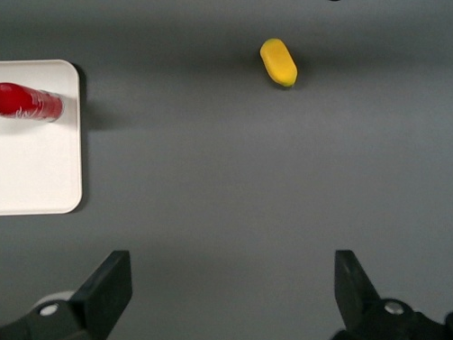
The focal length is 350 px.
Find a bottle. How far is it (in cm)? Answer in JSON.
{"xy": [7, 100], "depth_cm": 48.0}
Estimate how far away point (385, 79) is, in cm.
62.8
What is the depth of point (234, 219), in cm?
61.4
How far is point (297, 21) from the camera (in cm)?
62.4
